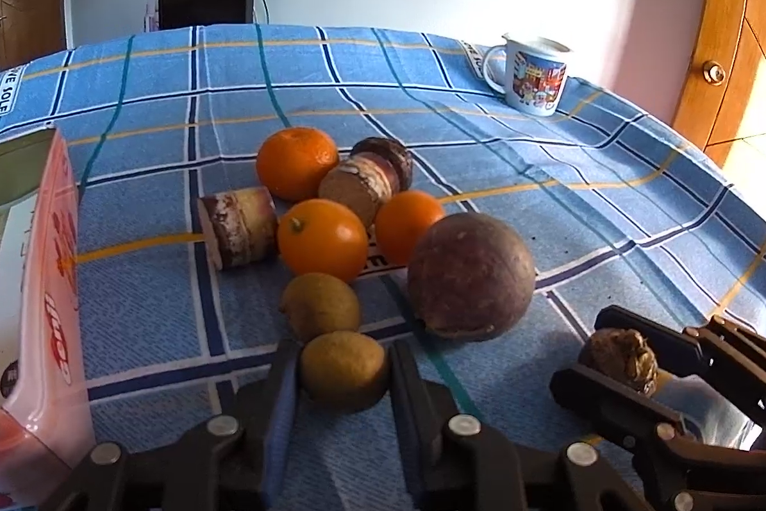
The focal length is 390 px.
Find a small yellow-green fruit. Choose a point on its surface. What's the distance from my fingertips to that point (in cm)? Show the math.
Where the fingertips would meet: pixel (343, 355), depth ~ 13.1 cm
Small yellow-green fruit: pixel (342, 368), depth ~ 10.6 cm
Ahead = object depth - fingertip depth = 10.6 - 13.1 = -2.5 cm
Right of the fingertips ~ 0.0 cm
Down from the fingertips ~ -0.3 cm
Straight-line distance = sqrt(ahead**2 + right**2 + down**2) = sqrt((-2.5)**2 + 0.0**2 + (-0.3)**2) = 2.5 cm
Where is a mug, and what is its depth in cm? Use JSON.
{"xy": [538, 61], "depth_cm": 39.6}
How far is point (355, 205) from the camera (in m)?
0.19
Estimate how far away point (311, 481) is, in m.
0.10
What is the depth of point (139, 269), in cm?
16.1
